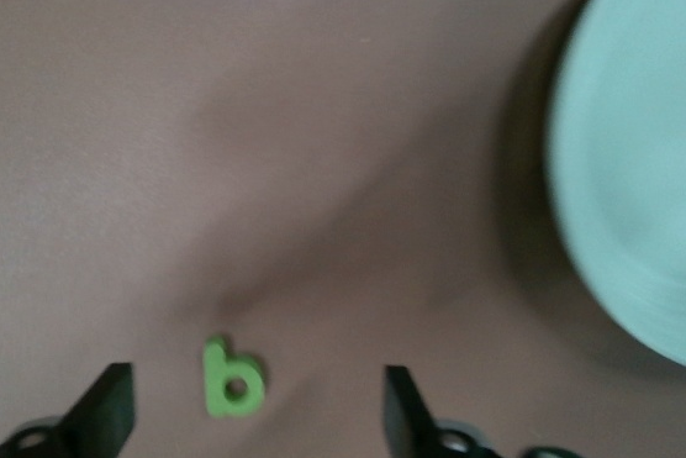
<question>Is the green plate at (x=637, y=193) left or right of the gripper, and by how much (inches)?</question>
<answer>Right by 6 inches.</answer>
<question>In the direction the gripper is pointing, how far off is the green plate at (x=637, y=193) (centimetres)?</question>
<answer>4 centimetres.</answer>
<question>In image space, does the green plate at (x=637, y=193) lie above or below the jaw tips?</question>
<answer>Above.</answer>
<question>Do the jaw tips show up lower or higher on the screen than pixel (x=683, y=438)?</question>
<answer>Higher.</answer>
